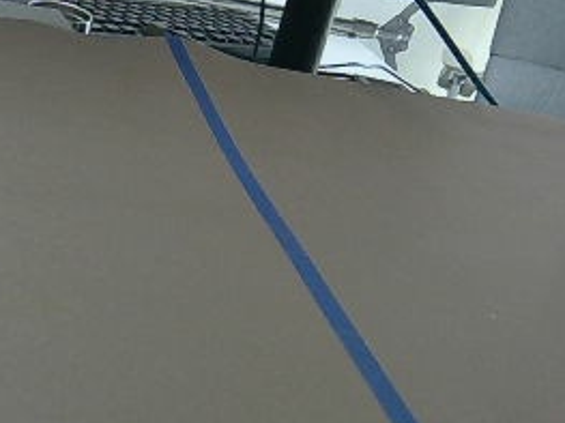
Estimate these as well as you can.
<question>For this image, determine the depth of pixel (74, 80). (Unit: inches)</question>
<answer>Maybe 20.8 in.</answer>
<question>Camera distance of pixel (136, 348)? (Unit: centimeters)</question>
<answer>It's 31.9 cm away.</answer>
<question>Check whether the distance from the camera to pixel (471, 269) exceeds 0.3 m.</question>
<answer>yes</answer>
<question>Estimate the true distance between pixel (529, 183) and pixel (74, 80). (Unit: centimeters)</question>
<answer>Estimated: 26.6 cm.</answer>
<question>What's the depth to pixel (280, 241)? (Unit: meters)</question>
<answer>I'd estimate 0.426 m.</answer>
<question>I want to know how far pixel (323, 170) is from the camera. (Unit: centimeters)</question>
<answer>Approximately 51.8 cm.</answer>
